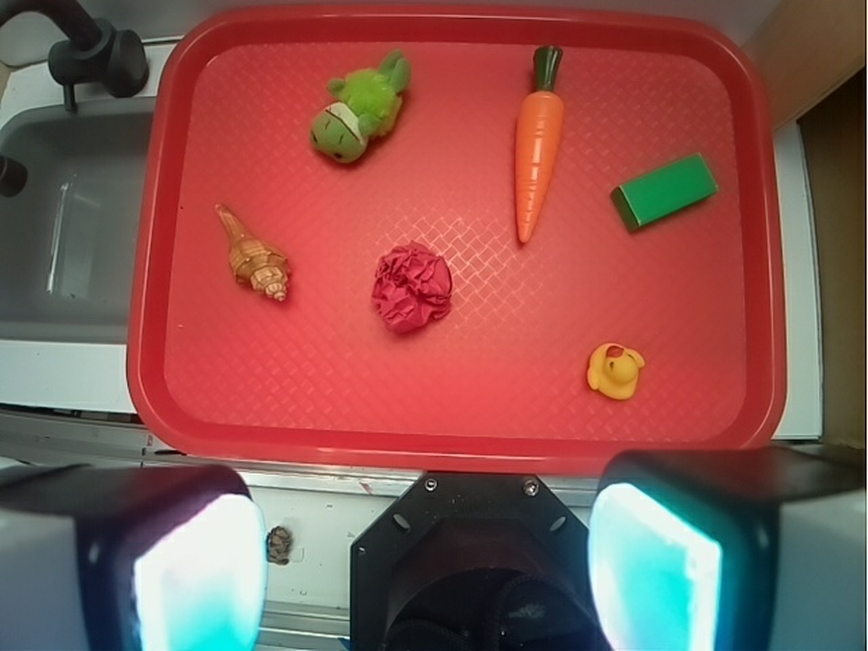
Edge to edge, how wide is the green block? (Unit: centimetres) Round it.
3
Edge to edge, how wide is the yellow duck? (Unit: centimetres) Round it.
3
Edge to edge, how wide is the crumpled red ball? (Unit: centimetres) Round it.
5
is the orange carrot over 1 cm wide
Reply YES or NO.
YES
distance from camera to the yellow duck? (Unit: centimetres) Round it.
25
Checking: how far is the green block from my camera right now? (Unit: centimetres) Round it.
26
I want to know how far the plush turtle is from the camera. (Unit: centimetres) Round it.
26
